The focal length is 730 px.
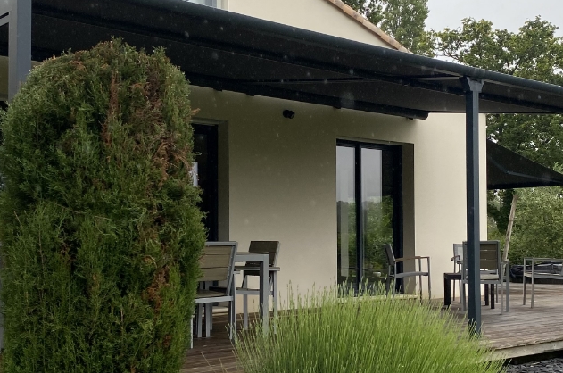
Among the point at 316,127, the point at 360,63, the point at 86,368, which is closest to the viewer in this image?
the point at 86,368

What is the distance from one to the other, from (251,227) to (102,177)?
5.87 meters

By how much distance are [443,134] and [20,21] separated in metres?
8.54

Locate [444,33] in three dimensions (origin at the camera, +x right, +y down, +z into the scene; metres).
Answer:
(6.33, -5.93, 28.81)

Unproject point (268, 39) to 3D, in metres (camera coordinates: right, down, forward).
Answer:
(-0.12, -1.23, 6.19)

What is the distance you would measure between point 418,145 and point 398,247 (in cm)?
159

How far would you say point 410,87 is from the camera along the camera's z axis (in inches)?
328

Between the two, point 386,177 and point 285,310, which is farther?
point 386,177

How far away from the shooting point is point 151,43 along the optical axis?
650 cm

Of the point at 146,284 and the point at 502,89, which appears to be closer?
the point at 146,284

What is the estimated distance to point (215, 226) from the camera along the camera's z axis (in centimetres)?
910

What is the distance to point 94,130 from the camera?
11.2 ft

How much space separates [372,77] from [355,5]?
69.3 feet

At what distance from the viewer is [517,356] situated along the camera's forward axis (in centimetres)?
698

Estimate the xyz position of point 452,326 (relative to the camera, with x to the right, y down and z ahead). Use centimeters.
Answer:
(115, 94, 488)

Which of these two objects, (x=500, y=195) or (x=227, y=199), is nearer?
(x=227, y=199)

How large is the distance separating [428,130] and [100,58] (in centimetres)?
848

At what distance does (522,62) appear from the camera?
1101 inches

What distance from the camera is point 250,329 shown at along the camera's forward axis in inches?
261

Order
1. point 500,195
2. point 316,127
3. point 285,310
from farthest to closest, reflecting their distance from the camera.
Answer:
point 500,195 > point 316,127 > point 285,310

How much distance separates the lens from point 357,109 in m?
10.1

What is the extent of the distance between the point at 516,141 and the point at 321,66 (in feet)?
71.9

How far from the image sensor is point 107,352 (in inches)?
128
